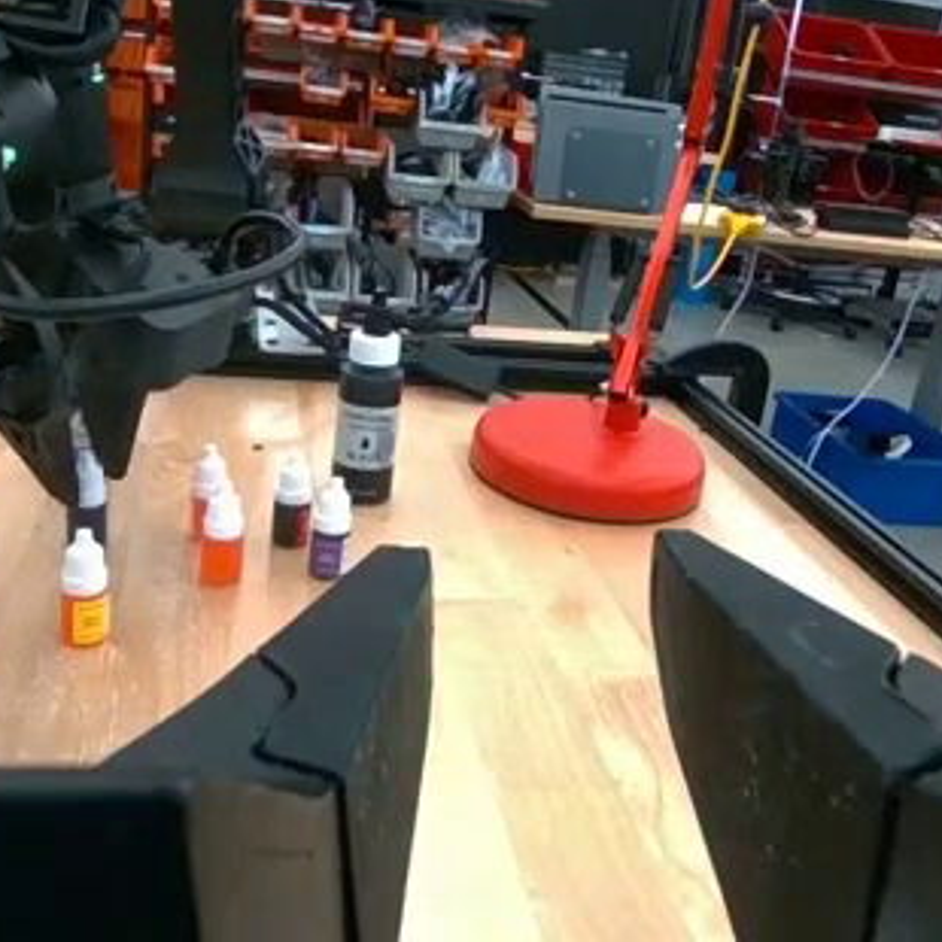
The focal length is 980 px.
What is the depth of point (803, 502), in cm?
61.3
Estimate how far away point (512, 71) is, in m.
2.49
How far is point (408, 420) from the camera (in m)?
0.68
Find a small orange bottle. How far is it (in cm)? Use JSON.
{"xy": [83, 578], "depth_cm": 38.3}
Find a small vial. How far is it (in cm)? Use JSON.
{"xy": [223, 533], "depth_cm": 44.3}
